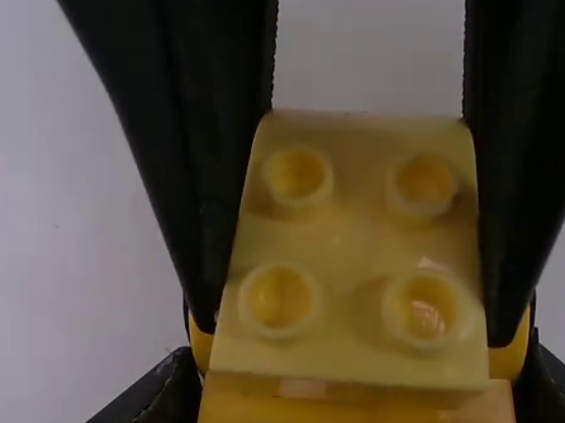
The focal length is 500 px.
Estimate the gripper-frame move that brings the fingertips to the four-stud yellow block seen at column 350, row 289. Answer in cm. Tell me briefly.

That's 0 cm to the right, 3 cm up and 2 cm back.

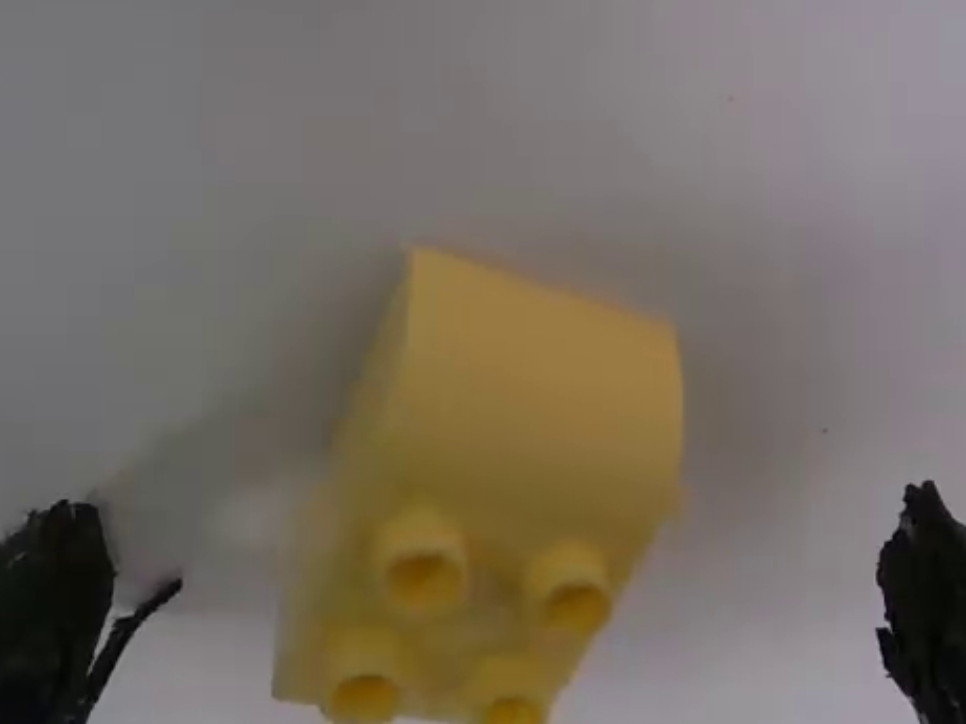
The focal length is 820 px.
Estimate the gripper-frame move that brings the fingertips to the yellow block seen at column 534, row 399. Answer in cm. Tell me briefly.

That's 0 cm to the right, 3 cm up and 1 cm back.

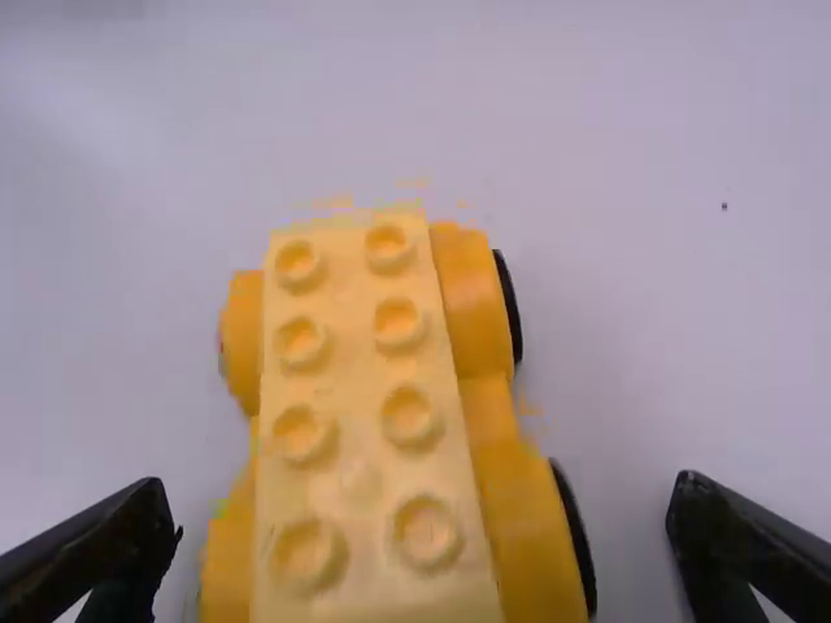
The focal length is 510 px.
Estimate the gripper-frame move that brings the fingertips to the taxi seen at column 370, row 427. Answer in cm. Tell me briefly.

That's 1 cm to the left, 3 cm up and 1 cm back.

